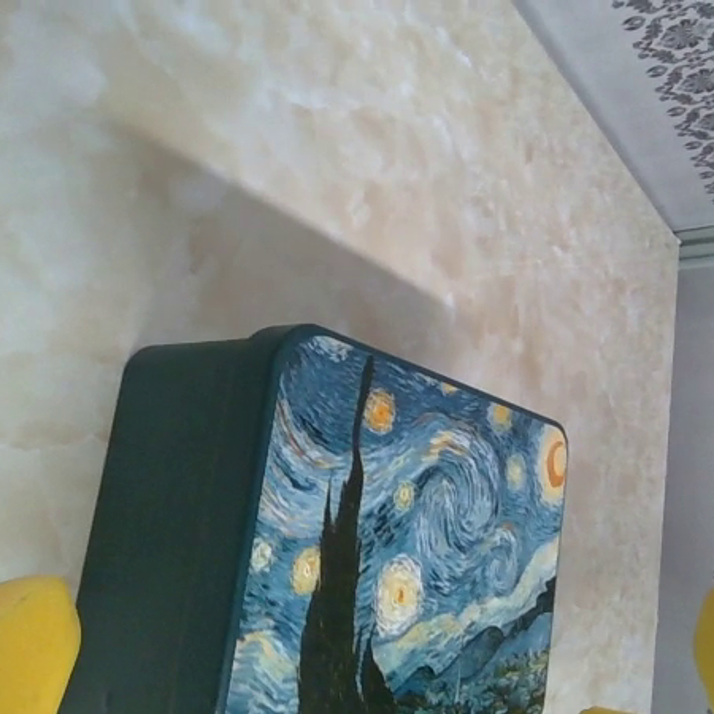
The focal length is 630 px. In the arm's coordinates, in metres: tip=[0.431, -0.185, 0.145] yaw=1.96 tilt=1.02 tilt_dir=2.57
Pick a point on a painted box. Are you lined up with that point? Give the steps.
Painted box: at (319, 571)
Going straight down, the gripper lands at: (16, 522)
Offset right in the picture ≈ 0.041 m
Offset up in the picture ≈ -0.009 m
Picture right, in the arm's axes = (cos(yaw), sin(yaw)) = (cos(1.96), sin(1.96)) = (-0.379, 0.925)
Picture up, in the arm's axes = (-sin(yaw), cos(yaw)) = (-0.925, -0.379)
Move = offset right × picture right + offset up × picture up = 0.041 × (-0.379, 0.925) + (-0.009) × (-0.925, -0.379) = (-0.007, 0.041) m
Goal = tip + move = (0.431, -0.185) + (-0.007, 0.041) = (0.424, -0.144) m
Distance to move = √((-0.007)² + 0.041²) = 0.042 m
Lined up (within 0.02 m)? 0.042 ≥ 0.02, so no
